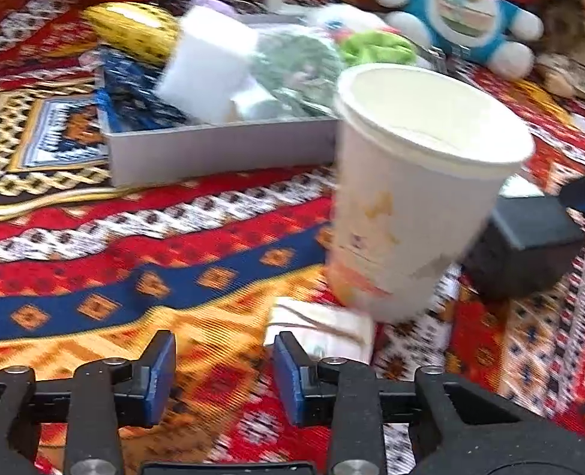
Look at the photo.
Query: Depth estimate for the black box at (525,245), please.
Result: Around 7.7 inches.
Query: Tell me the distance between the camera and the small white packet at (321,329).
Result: Around 7.3 inches.
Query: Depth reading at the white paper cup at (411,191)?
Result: Around 5.8 inches.
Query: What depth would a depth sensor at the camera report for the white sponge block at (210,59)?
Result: Around 9.8 inches.
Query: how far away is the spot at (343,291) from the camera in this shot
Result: Around 8.0 inches.
